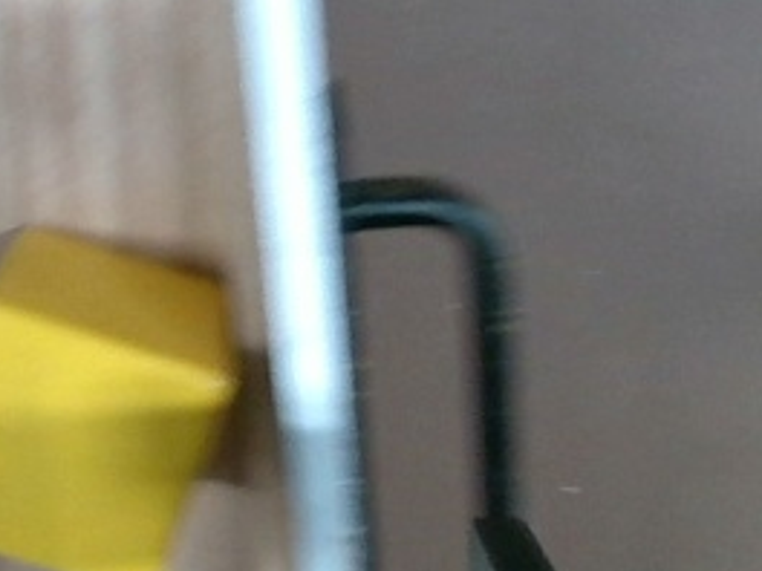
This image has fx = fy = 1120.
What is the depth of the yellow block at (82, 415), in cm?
18.9
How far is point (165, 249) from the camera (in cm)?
20.7
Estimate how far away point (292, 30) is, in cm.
16.5
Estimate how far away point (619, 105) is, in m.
0.35
